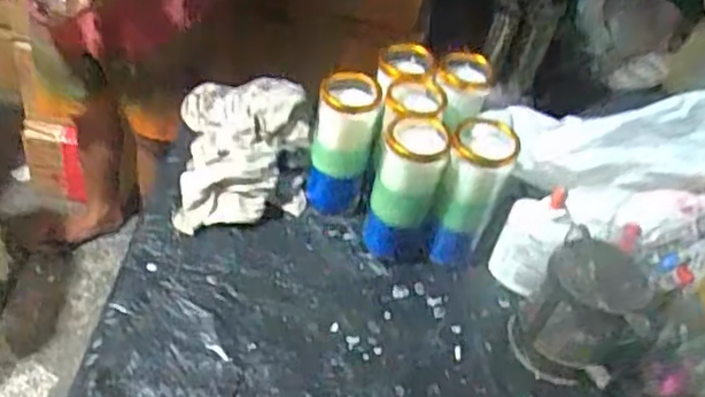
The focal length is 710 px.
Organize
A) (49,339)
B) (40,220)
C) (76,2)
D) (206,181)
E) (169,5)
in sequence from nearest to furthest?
(206,181), (76,2), (169,5), (49,339), (40,220)

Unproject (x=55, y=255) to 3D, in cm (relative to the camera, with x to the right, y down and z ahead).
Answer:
(-80.6, 15.5, 183.2)

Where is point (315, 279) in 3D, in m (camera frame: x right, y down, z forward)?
(-0.049, 0.100, 0.881)

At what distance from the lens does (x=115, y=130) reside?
1.488 metres

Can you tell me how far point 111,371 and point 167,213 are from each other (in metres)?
0.238

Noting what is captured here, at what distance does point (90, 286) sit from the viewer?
1.736 meters

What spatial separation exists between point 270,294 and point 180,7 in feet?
2.048

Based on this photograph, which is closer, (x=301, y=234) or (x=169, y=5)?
(x=301, y=234)

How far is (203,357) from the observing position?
76.6cm

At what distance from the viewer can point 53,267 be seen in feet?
6.025

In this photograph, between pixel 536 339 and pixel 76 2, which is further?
pixel 76 2

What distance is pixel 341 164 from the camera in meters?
0.928

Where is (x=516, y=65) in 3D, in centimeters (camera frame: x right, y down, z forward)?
(51.5, -42.8, 240.2)

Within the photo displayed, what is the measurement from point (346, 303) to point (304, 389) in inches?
5.46

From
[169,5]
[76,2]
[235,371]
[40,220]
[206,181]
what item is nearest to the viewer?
[235,371]

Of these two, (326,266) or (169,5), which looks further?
(169,5)

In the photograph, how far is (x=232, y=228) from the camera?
0.898 m

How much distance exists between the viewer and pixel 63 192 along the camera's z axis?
198.2 centimetres

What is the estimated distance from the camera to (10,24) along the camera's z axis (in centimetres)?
195.8

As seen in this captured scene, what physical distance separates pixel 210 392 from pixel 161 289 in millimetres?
150

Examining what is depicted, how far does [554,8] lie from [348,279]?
79.13 inches

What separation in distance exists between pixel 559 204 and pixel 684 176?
183mm

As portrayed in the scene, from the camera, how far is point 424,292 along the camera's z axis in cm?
89.4
